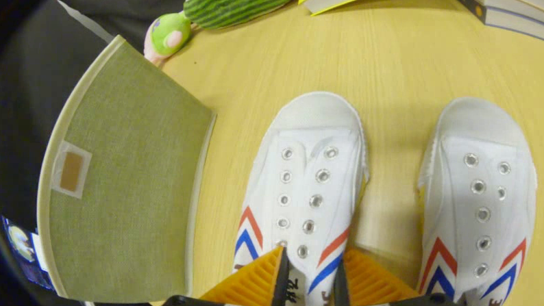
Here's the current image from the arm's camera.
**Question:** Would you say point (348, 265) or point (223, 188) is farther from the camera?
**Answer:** point (223, 188)

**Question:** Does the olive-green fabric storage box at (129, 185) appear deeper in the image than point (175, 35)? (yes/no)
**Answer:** No.

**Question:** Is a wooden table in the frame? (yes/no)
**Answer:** Yes.

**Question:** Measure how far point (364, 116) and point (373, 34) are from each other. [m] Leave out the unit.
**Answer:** 0.142

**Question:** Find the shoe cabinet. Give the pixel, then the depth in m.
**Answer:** Shoe cabinet not visible.

